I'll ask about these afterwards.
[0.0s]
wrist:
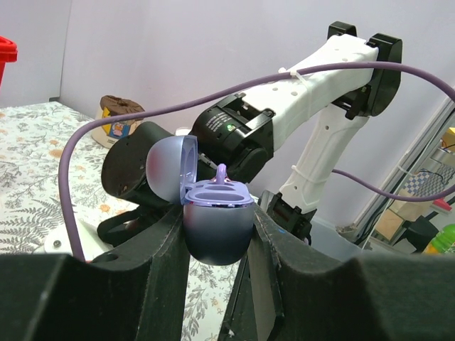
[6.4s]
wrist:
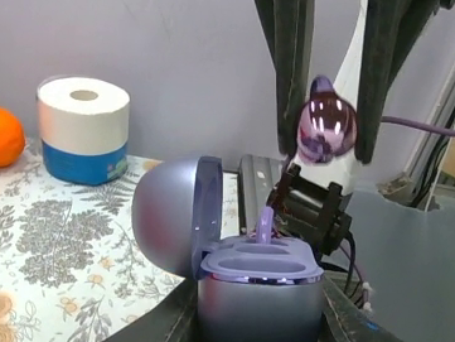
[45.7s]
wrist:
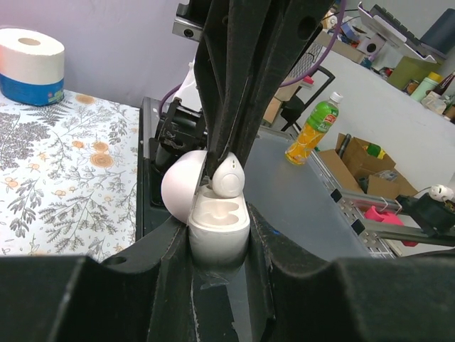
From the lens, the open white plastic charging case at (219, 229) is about 0.098 metres away.
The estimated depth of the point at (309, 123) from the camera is 0.747 metres.
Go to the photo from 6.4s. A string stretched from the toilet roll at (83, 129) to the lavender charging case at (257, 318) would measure 0.578 metres.
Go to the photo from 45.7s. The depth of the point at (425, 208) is 0.794 metres.
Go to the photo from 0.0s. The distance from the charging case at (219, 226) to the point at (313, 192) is 0.427 metres.
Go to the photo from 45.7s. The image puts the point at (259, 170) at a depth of 0.708 metres.
